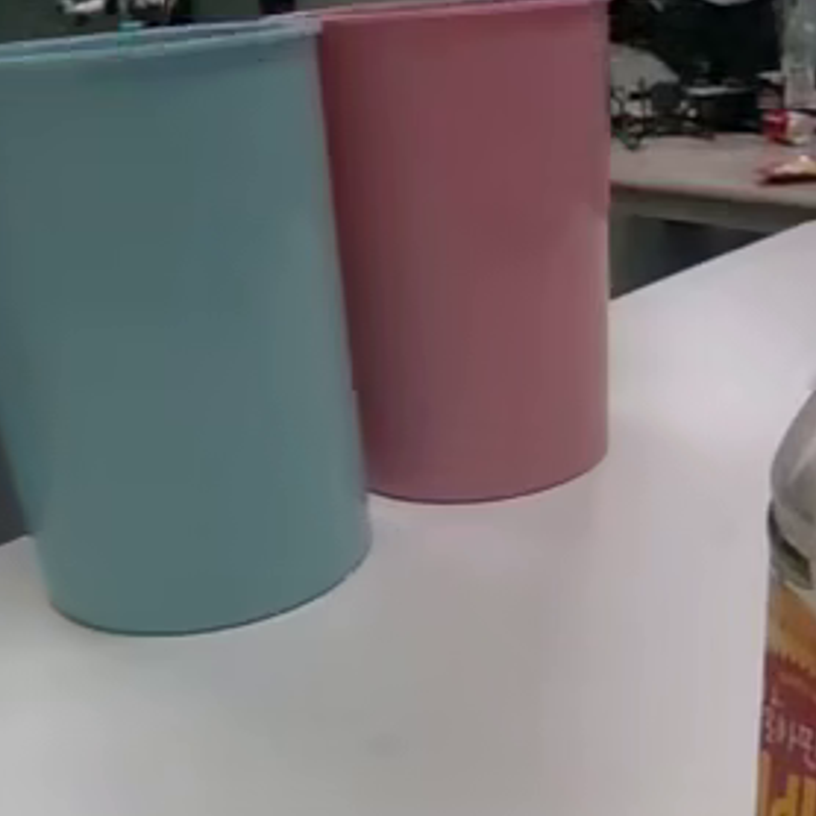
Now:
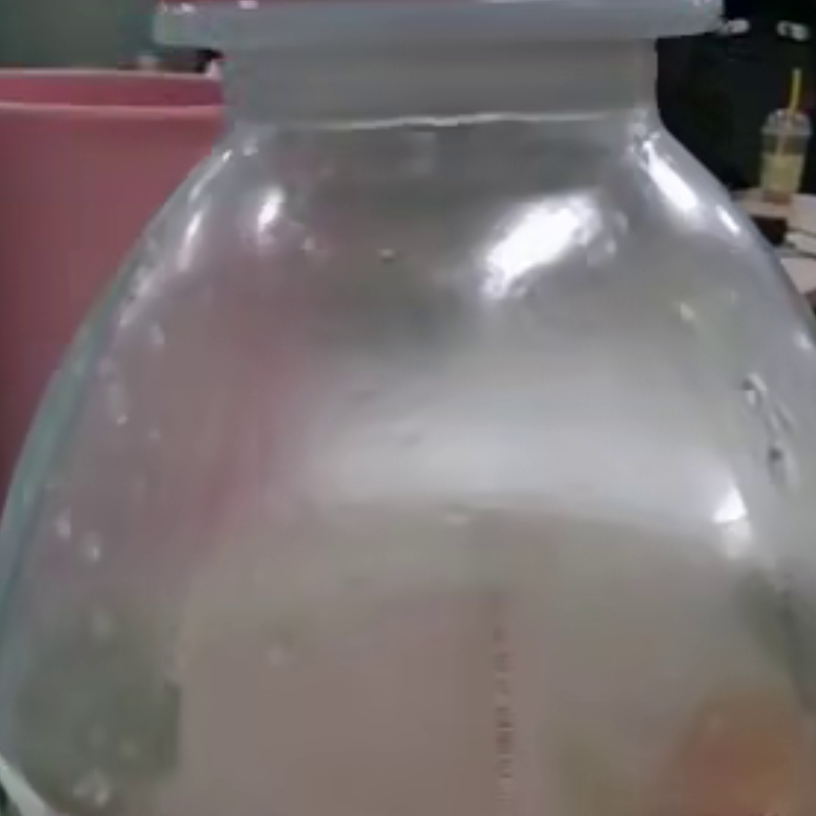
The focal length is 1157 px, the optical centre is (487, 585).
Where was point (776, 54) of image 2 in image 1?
out of view
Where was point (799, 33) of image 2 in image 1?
out of view
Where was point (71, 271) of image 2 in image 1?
[415, 147]
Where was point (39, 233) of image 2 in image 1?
[390, 118]
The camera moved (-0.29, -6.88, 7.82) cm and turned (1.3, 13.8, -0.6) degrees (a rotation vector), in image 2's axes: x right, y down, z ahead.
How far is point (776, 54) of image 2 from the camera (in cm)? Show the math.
Match in image 1: out of view, so can't triangulate
Estimated depth ≈ 304.5 cm
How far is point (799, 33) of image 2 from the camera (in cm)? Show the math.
Match in image 1: out of view, so can't triangulate
Estimated depth ≈ 305.5 cm
